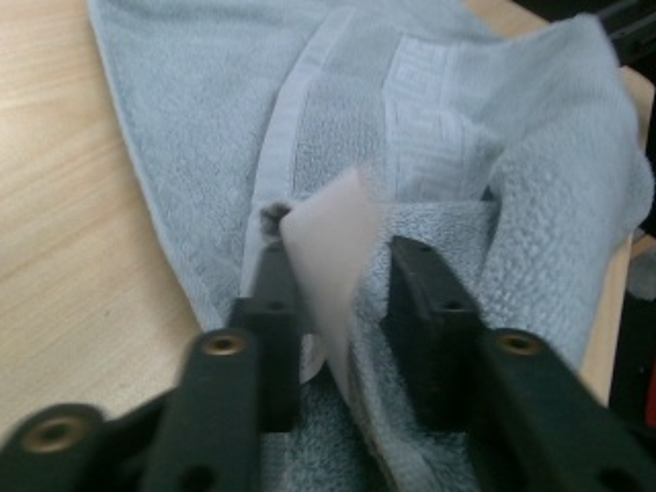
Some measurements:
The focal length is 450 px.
Question: Say the depth of point [113, 99]. I need it in millimeters.
Answer: 192

Question: Which sits closer to the camera, point [374, 370] or point [97, 353], in this frame?
Answer: point [374, 370]

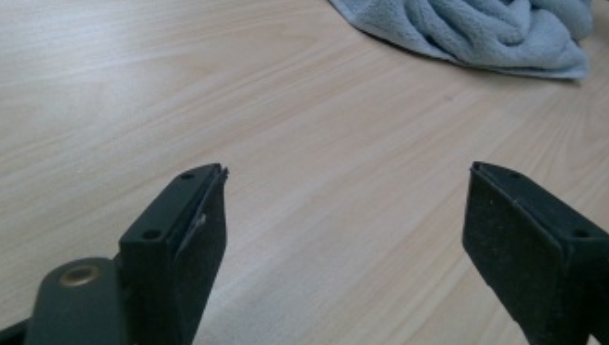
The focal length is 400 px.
Question: Say the depth of point [591, 169]. I need it in millimeters.
Answer: 250

Question: Which sits closer to the camera, point [87, 238] or point [115, 275], in this frame?
Answer: point [115, 275]

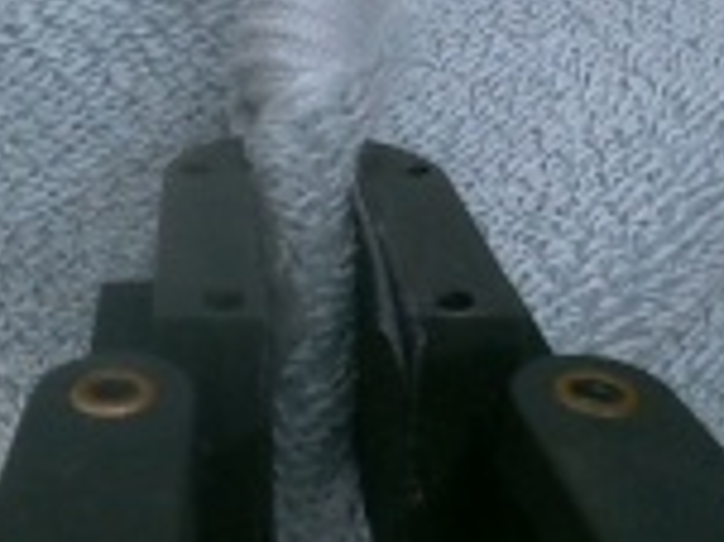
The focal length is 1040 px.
Question: Say the depth of point [270, 11]. I need it in millimeters.
Answer: 128

Question: Which sits closer to the camera, point [93, 122] or point [678, 122], in this frame?
Answer: point [93, 122]

